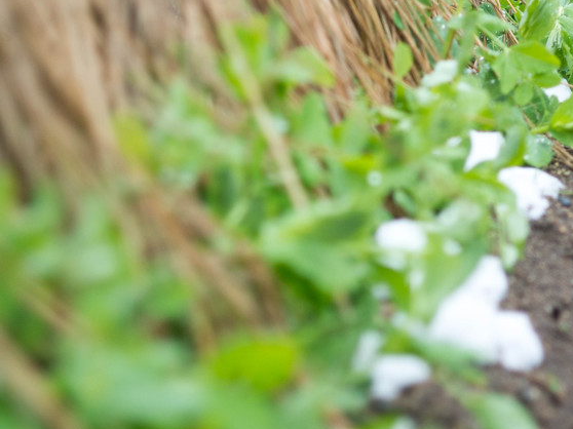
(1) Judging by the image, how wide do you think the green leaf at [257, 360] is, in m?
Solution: 0.028 metres
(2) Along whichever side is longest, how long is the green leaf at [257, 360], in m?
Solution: 0.046 metres
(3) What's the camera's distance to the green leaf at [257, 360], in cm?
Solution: 62.6 centimetres
